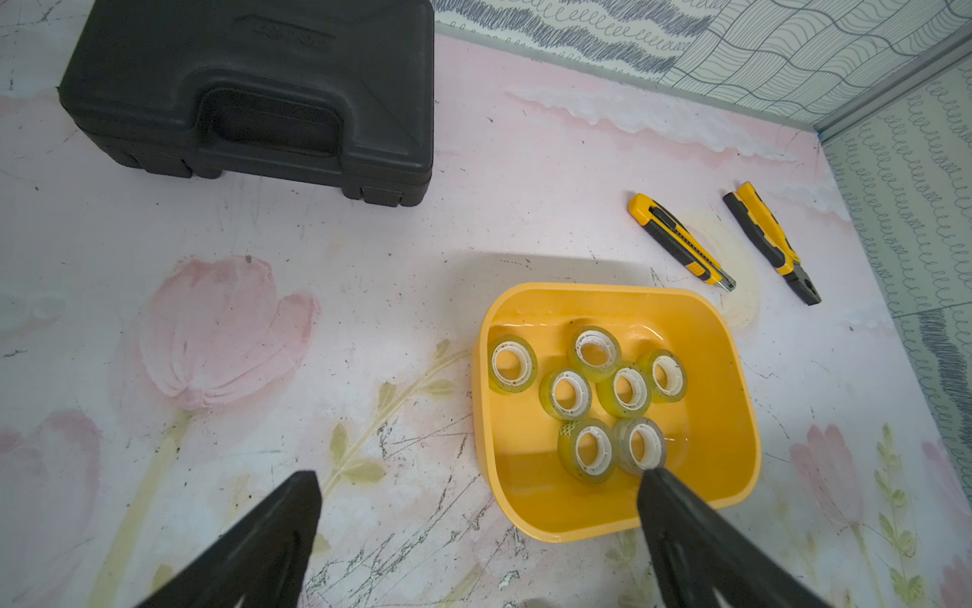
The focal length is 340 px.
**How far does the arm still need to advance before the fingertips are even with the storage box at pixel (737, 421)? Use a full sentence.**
The axial distance from the jaws to the storage box at pixel (737, 421) is 15.9 cm.

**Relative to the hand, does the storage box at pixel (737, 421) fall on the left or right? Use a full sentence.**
Aligning the TCP with the storage box at pixel (737, 421) requires a shift to the right.

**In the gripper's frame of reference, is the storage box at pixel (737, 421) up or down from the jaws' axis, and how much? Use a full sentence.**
The up/down offset of the storage box at pixel (737, 421) from the tool axis, in the gripper frame, is 13.9 cm down.

